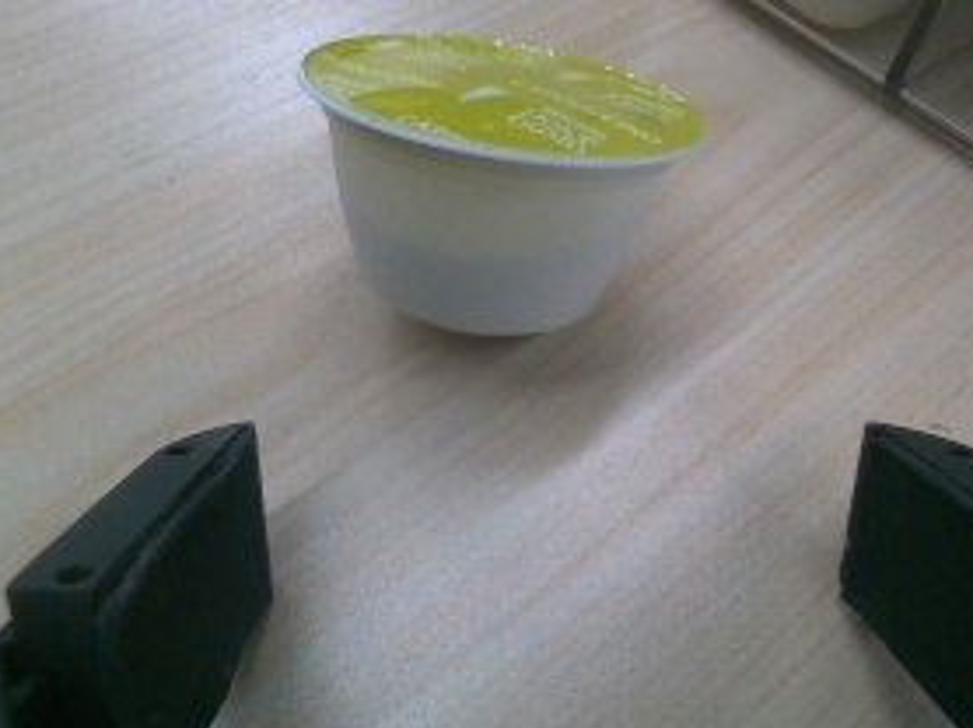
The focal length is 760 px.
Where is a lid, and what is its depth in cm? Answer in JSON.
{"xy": [470, 96], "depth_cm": 9.3}
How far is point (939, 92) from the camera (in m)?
0.153
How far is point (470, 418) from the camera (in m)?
0.118
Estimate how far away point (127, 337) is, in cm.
12.5
